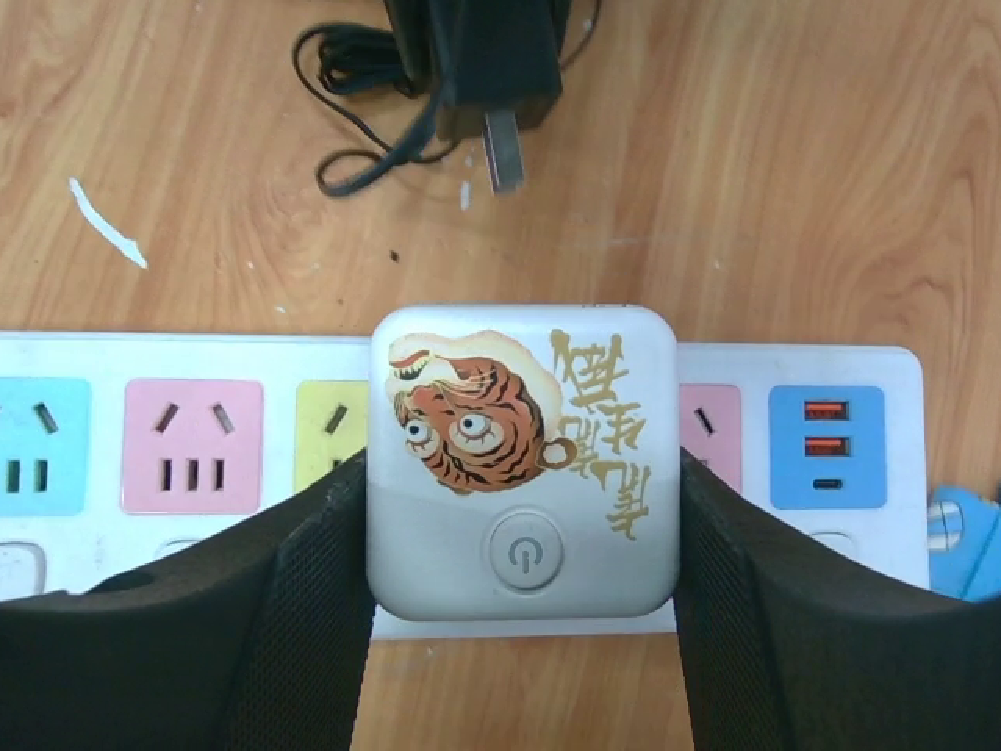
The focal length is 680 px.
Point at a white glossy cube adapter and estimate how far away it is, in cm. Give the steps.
Pixel: (521, 391)
Edges: (523, 305), (523, 618)
Size in the image = 618 - 305 = 313 px
True size ≈ 5.4 cm
Distance = focal length × true size / size in the image = 680 × 5.4 / 313 = 11.7 cm
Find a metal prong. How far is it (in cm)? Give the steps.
Pixel: (499, 121)
Edges: (497, 110), (509, 192)
Size in the image = √((509 - 497)² + (192 - 110)²) = 83 px
True size ≈ 1.7 cm
Distance = focal length × true size / size in the image = 680 × 1.7 / 83 = 13.9 cm
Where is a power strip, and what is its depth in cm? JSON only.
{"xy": [75, 473], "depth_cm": 16.4}
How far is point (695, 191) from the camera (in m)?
0.219
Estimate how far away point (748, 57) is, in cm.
22.4
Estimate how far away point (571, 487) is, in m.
0.117
